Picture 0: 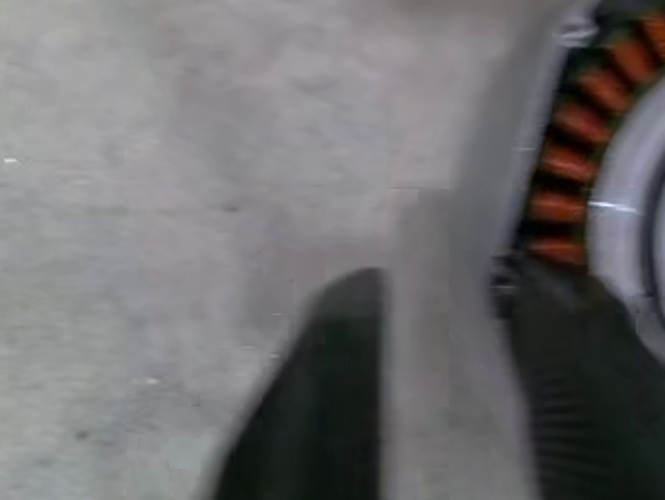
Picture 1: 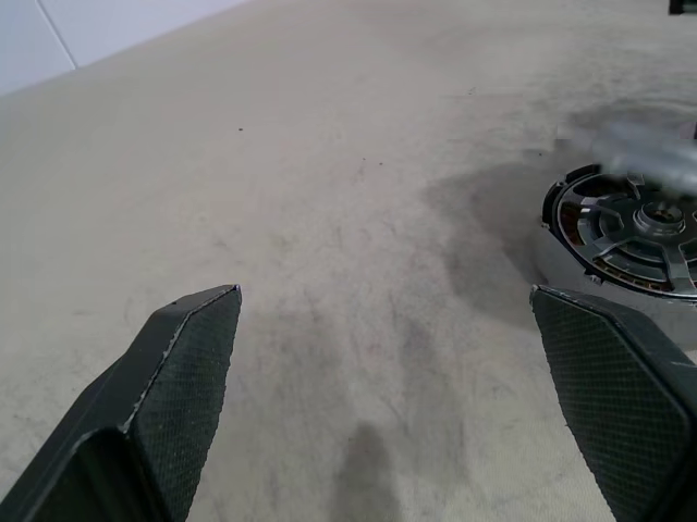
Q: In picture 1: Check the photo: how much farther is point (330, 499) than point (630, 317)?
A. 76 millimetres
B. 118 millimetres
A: A
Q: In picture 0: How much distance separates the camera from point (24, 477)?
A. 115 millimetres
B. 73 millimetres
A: A
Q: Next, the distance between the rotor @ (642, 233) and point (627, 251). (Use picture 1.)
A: 11 millimetres
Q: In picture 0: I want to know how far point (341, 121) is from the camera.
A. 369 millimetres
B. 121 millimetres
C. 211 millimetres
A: B
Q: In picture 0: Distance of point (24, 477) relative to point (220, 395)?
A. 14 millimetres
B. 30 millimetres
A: B
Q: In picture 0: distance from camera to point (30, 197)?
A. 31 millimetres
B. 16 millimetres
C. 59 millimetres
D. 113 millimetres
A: D
